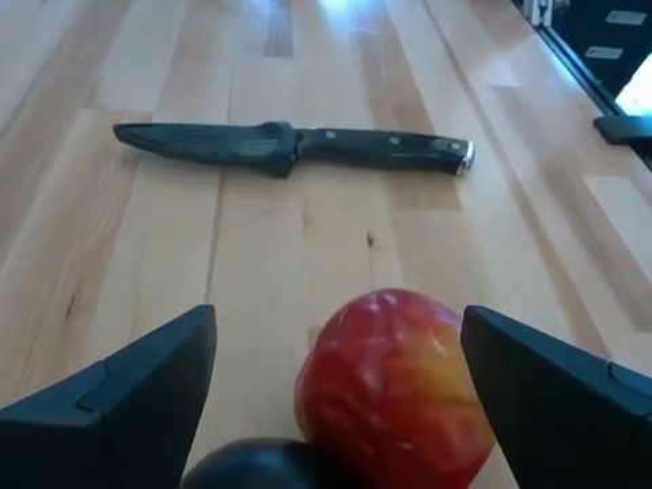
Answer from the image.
Operator: For a vector drawn from the red-yellow fruit @ (393, 391) to the knife @ (291, 144) in image coordinates, does its horizontal component point left or right?
Robot: Left
Operator: If the two objects switched spots, which would shift left in the camera's view, the knife @ (291, 144) or the red-yellow fruit @ (393, 391)?
Robot: The red-yellow fruit
